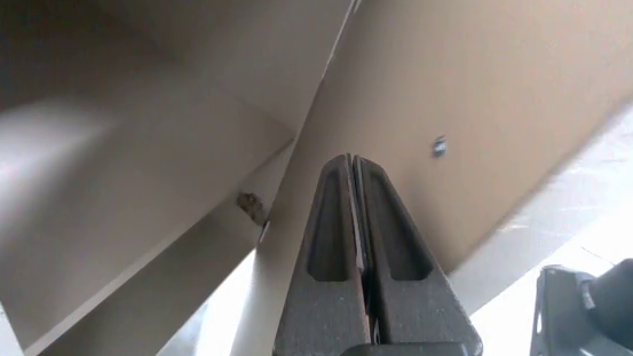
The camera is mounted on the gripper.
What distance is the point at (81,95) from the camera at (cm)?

42.9 cm

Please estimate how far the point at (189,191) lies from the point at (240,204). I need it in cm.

24.1 cm

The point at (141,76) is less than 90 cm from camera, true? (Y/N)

Y

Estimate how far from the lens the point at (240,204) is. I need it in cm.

63.7 cm

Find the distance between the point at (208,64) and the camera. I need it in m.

0.525 m

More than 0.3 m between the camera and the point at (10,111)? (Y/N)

Y

